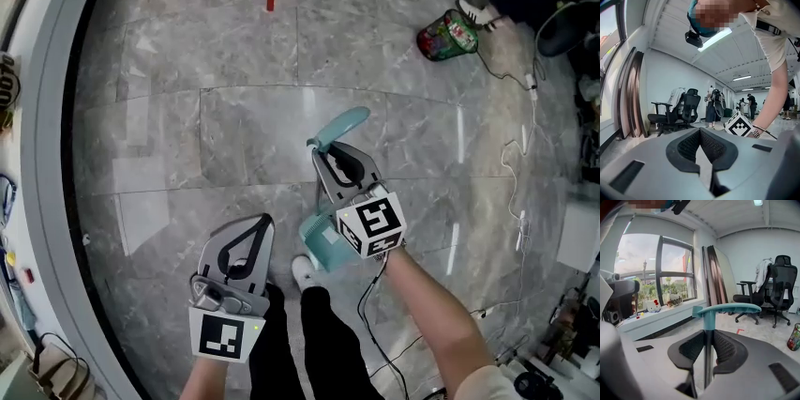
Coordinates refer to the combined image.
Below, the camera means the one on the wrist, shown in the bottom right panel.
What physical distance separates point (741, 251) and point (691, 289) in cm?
210.2

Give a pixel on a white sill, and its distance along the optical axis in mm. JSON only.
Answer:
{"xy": [664, 317], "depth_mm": 938}

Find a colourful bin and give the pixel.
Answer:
[797, 336]

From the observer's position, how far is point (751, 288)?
0.685m

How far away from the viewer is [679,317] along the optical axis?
1.141 meters

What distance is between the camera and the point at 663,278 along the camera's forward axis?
116.5cm

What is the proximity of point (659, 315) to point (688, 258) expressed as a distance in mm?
1599

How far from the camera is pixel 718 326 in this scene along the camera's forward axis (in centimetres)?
97.3

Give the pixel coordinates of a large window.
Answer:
(656, 274)

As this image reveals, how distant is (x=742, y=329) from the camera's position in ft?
2.405

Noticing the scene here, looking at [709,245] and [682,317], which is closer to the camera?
[682,317]

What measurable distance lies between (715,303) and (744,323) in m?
0.863

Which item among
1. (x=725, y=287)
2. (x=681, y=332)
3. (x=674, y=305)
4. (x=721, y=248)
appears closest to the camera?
(x=681, y=332)

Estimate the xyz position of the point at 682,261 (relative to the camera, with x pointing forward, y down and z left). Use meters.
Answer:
(1.396, -1.022, 0.484)

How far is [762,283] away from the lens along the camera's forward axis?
0.652m

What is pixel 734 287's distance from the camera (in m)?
1.682

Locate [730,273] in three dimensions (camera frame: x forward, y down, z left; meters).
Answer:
(1.596, -0.834, -0.925)

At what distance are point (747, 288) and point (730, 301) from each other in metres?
0.590

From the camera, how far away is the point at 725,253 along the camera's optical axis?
1755mm

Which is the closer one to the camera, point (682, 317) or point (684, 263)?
point (682, 317)
